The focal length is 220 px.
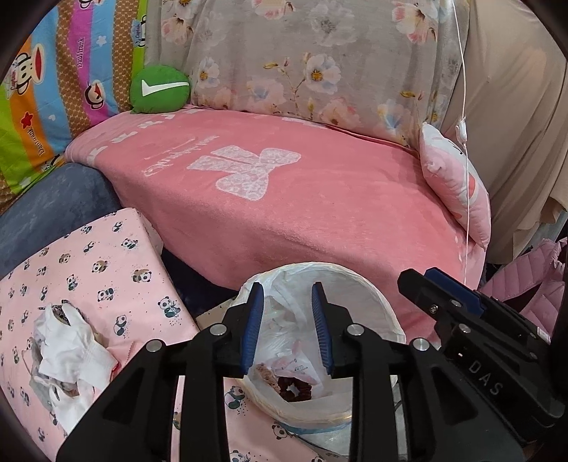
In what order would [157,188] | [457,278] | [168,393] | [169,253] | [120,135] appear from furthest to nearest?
[120,135], [169,253], [157,188], [457,278], [168,393]

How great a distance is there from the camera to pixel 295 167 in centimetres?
52.3

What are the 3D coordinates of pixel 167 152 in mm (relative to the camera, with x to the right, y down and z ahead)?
(-334, -221, 503)

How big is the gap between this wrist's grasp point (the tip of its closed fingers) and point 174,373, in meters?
0.082

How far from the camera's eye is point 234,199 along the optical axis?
39.2 cm

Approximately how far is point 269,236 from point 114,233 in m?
0.315

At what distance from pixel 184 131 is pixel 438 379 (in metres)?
0.832

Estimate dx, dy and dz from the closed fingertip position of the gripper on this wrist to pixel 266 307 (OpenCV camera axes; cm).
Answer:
(-3.7, 8.6, 20.7)

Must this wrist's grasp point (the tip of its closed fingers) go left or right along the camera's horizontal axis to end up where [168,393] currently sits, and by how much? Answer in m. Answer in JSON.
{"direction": "left", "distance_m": 0.043}

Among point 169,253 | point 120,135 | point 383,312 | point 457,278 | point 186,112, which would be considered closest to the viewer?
point 383,312

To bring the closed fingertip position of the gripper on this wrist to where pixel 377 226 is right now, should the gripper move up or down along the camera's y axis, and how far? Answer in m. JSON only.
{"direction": "up", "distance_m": 0.047}

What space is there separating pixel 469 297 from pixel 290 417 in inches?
7.98

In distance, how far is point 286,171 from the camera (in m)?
0.498

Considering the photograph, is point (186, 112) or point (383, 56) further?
point (186, 112)

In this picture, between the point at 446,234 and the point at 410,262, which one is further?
the point at 446,234

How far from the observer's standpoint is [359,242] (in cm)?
36.4

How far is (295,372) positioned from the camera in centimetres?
37.3

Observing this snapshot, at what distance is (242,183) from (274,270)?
0.205 meters

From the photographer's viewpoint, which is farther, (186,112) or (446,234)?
(186,112)

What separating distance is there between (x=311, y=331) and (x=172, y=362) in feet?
1.411

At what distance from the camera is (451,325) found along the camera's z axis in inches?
2.95

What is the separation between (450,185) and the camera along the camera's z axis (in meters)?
0.464

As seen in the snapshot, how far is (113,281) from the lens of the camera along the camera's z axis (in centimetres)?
26.0

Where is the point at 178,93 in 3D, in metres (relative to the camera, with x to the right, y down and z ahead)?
(-0.578, -0.727, 0.858)

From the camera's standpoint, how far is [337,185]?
48.7 centimetres

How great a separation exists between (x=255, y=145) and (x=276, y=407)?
2.000ft

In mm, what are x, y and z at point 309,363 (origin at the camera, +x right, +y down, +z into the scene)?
(43, 268, 392)
